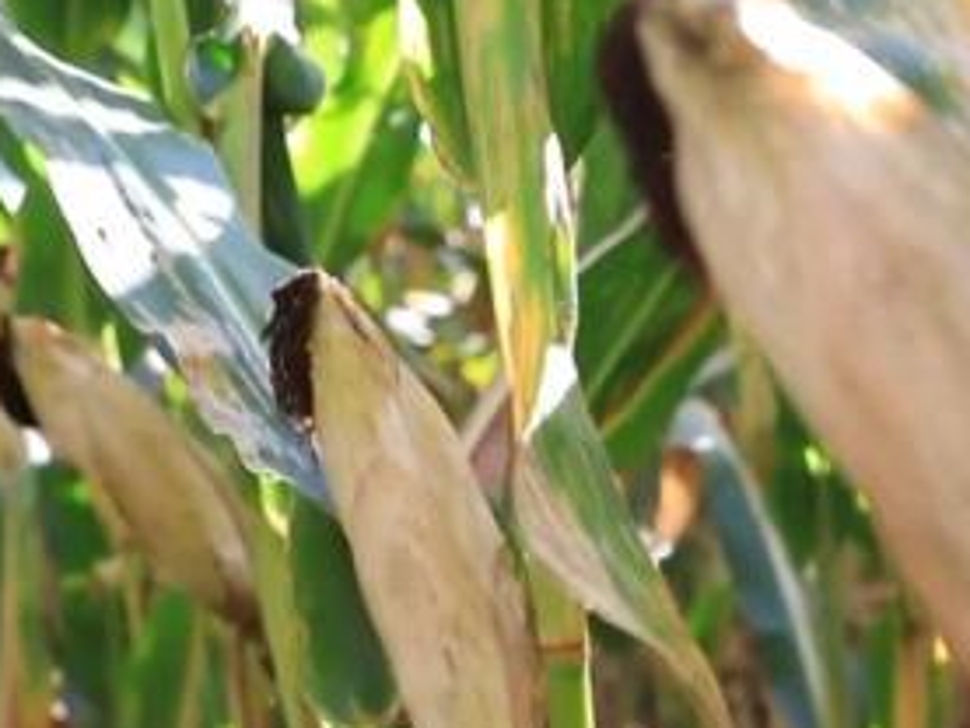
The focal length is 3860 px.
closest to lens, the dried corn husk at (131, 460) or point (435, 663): Point (435, 663)
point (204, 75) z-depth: 1.91 m
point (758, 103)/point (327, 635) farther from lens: Point (327, 635)
